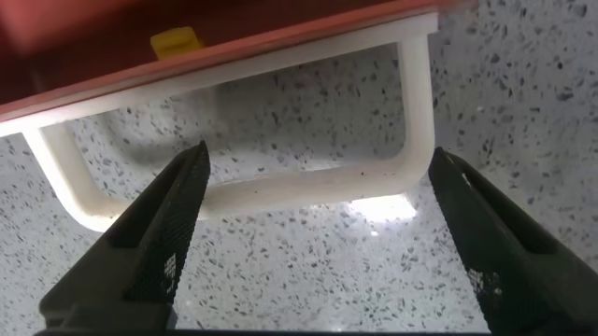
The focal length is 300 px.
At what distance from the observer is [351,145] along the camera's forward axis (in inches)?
5.64

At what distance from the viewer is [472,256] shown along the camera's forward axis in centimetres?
9.2

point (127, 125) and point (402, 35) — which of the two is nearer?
point (402, 35)

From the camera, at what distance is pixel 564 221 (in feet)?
0.463

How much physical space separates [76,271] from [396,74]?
0.420 ft

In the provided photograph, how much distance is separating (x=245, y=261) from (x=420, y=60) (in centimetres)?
13.8

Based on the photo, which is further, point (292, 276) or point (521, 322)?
point (292, 276)

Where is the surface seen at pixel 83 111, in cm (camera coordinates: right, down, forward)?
(-8.3, -2.3, 11.7)

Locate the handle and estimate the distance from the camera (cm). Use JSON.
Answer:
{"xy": [279, 190], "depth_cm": 12.3}

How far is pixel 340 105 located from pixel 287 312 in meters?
0.130

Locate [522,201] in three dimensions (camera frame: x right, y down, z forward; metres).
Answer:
(0.106, 0.014, 0.141)

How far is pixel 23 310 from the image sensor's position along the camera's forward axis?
0.742 ft

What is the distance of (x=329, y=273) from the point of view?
172mm

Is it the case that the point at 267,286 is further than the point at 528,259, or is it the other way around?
the point at 267,286

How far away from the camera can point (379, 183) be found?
0.406ft

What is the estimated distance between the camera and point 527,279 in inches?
2.70

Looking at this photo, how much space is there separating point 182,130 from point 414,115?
0.360ft

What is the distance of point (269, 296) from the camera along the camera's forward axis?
0.607ft
